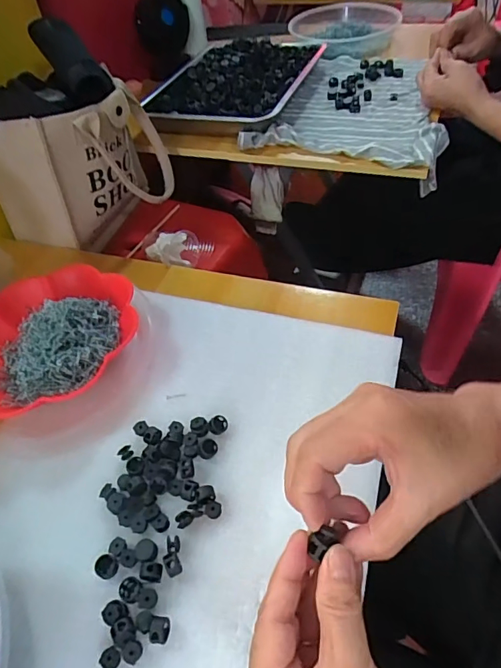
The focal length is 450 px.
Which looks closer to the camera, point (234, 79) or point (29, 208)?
point (29, 208)

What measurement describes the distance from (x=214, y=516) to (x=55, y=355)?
0.246 meters

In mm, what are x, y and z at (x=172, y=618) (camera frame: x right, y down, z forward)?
(-62, 224, 357)

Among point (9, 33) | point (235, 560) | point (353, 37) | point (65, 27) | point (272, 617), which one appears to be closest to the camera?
point (272, 617)

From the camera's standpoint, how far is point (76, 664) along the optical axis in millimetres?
344

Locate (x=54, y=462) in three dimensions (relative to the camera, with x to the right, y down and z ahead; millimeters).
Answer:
(-197, 129, 456)

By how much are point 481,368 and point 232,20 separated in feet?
3.540

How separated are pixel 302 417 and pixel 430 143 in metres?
0.472

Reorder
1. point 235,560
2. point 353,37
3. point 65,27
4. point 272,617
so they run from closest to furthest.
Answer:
1. point 272,617
2. point 235,560
3. point 65,27
4. point 353,37

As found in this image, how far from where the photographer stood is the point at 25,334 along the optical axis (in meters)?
0.516

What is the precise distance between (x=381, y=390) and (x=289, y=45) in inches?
33.86

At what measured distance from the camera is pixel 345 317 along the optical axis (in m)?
0.592

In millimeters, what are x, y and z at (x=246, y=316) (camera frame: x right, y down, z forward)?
(-4, -22, 553)

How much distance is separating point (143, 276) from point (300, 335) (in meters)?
0.270

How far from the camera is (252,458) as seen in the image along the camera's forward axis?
1.435ft

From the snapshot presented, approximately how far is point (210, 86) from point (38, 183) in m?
0.329

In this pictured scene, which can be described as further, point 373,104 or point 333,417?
point 373,104

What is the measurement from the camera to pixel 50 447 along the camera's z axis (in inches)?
18.29

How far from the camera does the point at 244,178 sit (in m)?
1.177

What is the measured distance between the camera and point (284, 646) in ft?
0.734

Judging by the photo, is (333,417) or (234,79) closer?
(333,417)

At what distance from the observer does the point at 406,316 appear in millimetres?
1155

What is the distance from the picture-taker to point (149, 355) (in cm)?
52.8
